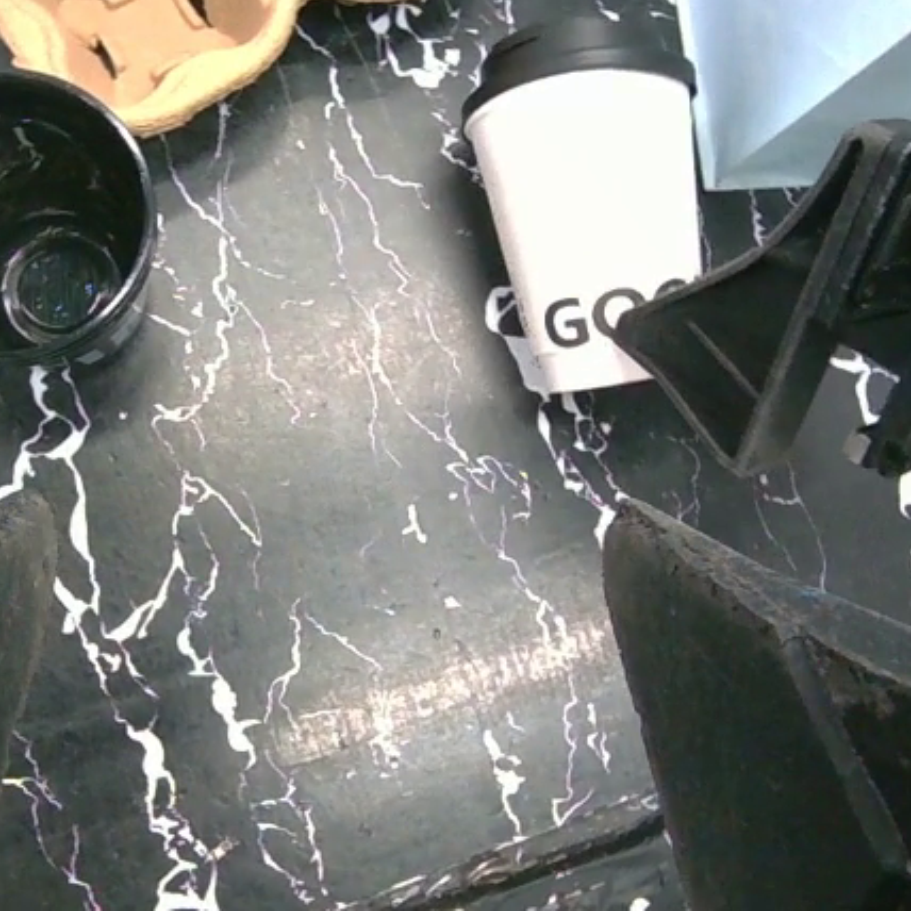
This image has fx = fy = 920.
(1) Camera view: the round black lid left or right of the gripper? Reply in plain English.
Solution: Looks like right.
(2) If the gripper were to line up with the dark cup, would it shift left or right? Reply in plain English.
Solution: From what I can see, left.
